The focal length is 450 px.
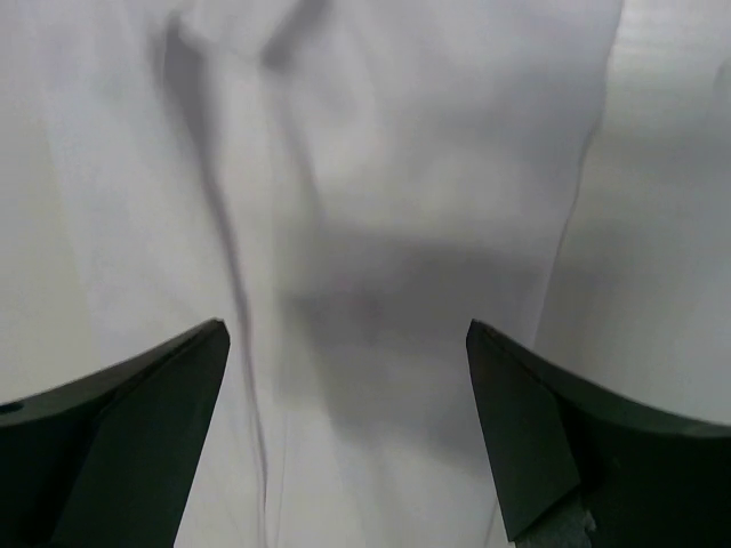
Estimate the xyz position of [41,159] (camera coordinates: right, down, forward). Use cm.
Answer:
(-15.7, -5.9, 21.5)

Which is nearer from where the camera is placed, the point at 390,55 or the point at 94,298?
the point at 390,55

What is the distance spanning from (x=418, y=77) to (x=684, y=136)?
3.16 inches

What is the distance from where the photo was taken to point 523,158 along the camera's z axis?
0.143 m

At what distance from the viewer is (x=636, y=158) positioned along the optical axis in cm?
13.2

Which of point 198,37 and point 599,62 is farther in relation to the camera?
point 198,37

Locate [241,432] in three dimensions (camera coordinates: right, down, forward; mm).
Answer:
(-66, 80, 235)

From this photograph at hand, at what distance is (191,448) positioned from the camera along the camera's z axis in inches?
4.66

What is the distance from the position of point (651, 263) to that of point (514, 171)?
0.171 ft

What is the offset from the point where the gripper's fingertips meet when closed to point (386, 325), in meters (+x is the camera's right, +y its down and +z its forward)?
(0.015, 0.002, 0.033)

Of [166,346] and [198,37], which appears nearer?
[166,346]

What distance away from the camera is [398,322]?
0.180 metres

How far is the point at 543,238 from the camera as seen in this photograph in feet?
0.491

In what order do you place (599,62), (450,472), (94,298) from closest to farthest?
(599,62), (450,472), (94,298)

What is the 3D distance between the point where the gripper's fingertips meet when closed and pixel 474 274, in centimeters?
5.1

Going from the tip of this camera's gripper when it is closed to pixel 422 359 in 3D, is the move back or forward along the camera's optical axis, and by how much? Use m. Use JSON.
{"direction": "forward", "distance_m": 0.033}

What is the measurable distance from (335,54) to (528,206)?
0.272 ft

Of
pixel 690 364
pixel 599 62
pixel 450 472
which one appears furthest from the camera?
pixel 450 472

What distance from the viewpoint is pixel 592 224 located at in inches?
5.63

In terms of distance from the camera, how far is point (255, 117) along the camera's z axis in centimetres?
17.0

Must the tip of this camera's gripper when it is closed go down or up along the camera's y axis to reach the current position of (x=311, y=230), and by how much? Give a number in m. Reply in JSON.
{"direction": "up", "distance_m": 0.037}

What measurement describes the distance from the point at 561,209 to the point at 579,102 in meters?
0.033

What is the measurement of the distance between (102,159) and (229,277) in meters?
0.080

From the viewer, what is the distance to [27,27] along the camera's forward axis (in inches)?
7.48

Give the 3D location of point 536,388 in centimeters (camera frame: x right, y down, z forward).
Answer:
(3.5, 2.2, 9.2)

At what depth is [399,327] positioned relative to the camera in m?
0.181

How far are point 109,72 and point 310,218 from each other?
0.106 metres
